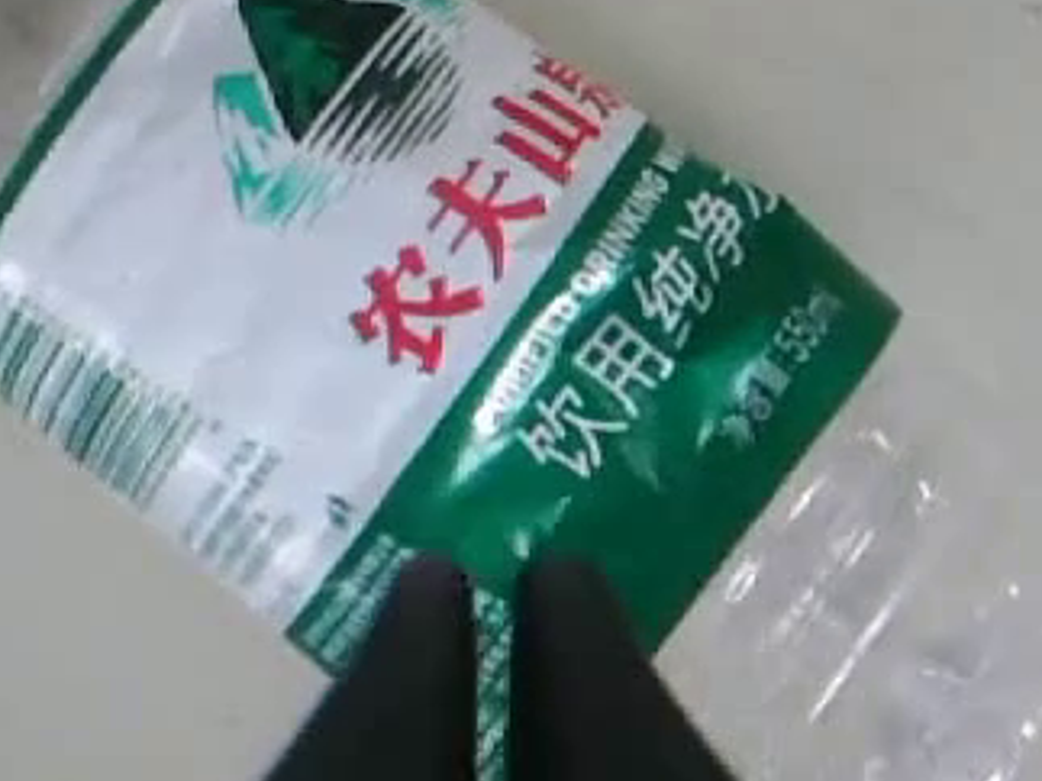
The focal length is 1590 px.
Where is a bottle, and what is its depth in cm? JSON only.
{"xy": [327, 259], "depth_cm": 17.3}
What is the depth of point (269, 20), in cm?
17.9
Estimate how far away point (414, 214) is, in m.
0.172
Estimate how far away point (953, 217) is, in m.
0.211
